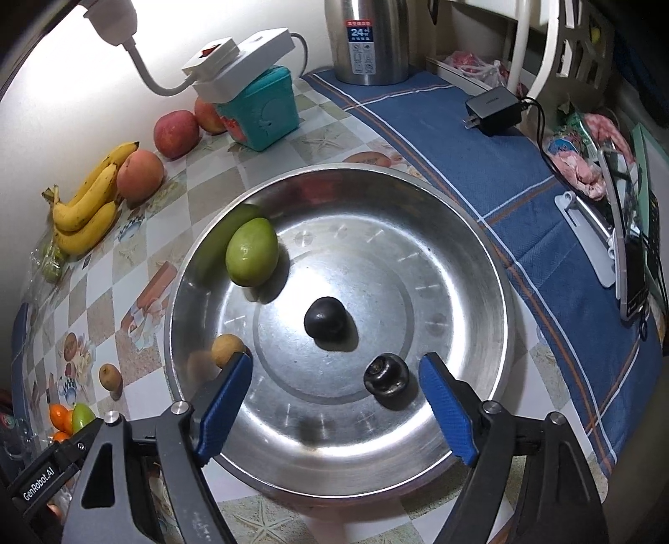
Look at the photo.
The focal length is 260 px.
**Quick check: width of the black knob at pixel <386, 376>? Give it in centimetres. Just the number.**
2.6

**Of the shiny round steel bowl and the black knob at pixel <386, 376>, which is a longer way from the camera?**
shiny round steel bowl

